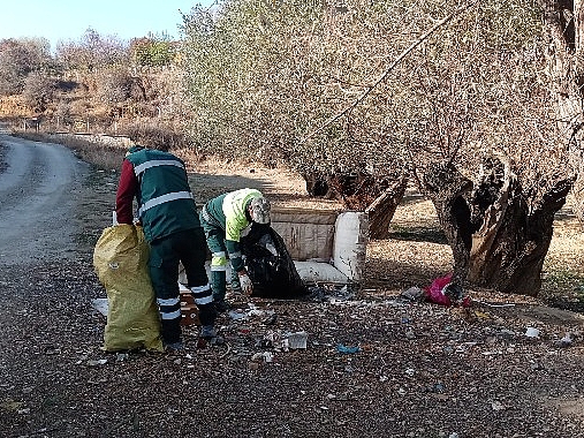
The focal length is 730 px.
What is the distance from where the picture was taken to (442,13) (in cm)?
733

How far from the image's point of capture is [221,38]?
1665cm

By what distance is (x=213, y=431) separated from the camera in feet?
13.1

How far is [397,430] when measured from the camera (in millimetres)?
4114

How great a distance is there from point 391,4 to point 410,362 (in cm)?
457

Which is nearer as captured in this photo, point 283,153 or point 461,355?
point 461,355

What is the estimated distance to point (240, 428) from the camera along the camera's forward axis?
13.4ft

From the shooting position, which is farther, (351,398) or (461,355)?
(461,355)

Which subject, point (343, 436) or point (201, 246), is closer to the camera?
point (343, 436)

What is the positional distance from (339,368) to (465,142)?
4092 millimetres

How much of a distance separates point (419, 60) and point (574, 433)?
15.2 feet

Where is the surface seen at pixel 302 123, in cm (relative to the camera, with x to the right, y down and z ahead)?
(16, -147, 1134)

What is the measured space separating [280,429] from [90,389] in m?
1.31

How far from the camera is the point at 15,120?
2103 inches

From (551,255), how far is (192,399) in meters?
11.8

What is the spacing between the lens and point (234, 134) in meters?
15.4

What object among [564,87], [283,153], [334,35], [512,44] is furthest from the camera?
[283,153]

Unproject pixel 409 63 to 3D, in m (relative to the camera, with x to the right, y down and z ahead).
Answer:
(1.26, -1.66, 7.89)

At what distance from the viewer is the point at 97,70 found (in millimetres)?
59336

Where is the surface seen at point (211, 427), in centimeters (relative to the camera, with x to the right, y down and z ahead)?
(-45, 116, 406)

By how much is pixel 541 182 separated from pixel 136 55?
47.7 meters

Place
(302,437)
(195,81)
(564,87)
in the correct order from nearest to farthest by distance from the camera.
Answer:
(302,437) < (564,87) < (195,81)

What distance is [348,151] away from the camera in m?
10.1
